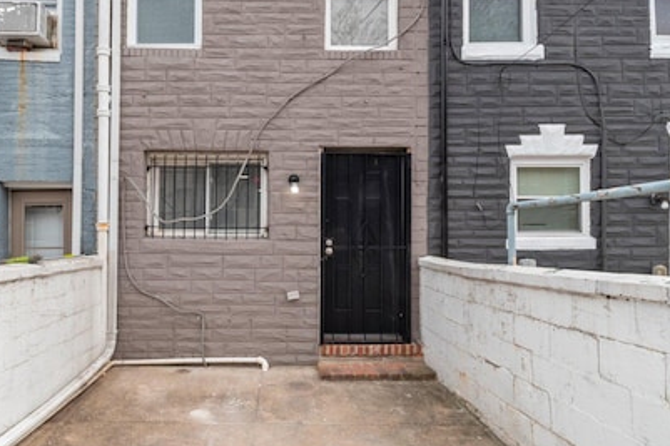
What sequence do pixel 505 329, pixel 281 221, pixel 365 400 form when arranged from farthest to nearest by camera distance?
pixel 281 221, pixel 365 400, pixel 505 329

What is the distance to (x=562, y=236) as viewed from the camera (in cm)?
570

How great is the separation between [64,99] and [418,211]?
13.3 ft

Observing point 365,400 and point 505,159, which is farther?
point 505,159

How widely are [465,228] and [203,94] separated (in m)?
3.20

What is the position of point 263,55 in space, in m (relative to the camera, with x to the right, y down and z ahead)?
(-0.79, -1.83, 5.10)

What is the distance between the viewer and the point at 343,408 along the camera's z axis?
421 centimetres

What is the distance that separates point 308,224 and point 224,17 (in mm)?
2446

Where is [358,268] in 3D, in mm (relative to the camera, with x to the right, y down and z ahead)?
(230, 481, 5529)

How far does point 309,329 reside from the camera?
17.3 ft

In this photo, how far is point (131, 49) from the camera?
4.93m

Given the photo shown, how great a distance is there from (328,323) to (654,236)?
12.0 ft

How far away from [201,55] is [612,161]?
182 inches

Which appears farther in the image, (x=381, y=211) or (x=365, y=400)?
(x=381, y=211)

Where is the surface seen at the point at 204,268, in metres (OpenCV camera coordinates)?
(-1.41, 0.47, 5.11)

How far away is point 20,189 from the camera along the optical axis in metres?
4.95

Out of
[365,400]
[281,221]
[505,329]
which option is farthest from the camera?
[281,221]

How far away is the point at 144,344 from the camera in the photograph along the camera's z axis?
16.7ft

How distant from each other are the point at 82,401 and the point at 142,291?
50.2 inches

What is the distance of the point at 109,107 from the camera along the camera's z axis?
191 inches

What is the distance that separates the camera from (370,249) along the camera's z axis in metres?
5.53

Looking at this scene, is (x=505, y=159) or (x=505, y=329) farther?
(x=505, y=159)

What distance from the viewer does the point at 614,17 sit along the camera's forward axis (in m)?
5.60
